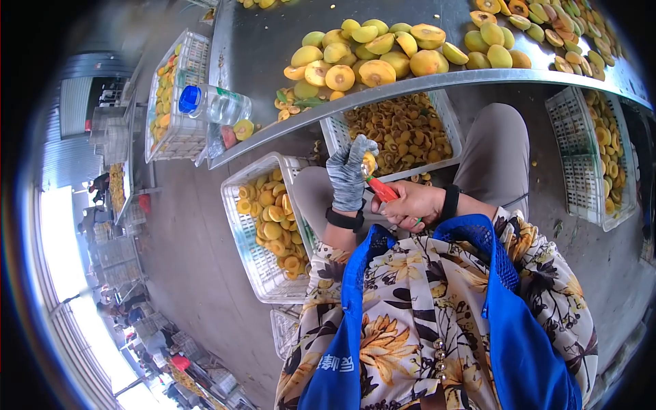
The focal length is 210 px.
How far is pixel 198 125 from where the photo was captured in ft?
1.80

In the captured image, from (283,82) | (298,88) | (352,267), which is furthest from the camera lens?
(283,82)

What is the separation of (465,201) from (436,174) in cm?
47.2

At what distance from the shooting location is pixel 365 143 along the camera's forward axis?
1.009 feet

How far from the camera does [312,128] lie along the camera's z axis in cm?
81.6

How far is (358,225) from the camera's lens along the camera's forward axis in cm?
36.8

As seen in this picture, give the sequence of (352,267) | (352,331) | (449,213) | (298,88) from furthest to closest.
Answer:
(298,88), (449,213), (352,267), (352,331)

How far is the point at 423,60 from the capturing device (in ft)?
0.94

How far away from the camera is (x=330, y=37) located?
1.151 feet

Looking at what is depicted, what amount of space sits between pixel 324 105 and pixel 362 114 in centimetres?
39.6

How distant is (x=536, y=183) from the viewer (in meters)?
0.58

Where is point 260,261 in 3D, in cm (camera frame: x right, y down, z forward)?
(-37.7, 21.2, 83.0)

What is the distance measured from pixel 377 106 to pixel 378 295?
0.66 meters

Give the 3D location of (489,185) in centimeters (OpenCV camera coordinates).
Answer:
(26.9, -5.1, 32.9)

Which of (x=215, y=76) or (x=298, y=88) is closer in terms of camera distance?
(x=298, y=88)

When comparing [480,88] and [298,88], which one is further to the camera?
[480,88]

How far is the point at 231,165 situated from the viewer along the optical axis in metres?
1.04

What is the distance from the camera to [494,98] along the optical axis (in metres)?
0.57

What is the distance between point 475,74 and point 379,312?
0.41 meters

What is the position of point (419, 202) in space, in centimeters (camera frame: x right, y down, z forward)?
(10.2, -1.3, 28.9)

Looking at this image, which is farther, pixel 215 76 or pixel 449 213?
pixel 215 76

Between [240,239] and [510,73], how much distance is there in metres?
0.98

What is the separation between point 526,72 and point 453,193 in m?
0.32
